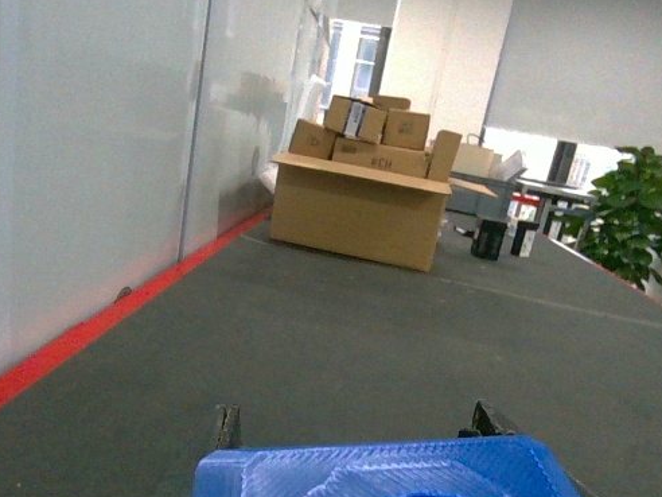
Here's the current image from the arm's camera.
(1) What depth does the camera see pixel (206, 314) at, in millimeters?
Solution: About 916mm from the camera.
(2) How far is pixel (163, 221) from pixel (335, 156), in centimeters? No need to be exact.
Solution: It's about 59cm.
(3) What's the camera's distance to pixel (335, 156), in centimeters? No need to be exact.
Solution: Roughly 153cm.
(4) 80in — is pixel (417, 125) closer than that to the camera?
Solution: yes
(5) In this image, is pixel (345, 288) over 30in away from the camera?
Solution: yes
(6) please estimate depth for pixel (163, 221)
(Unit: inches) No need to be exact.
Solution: The depth is 43in.
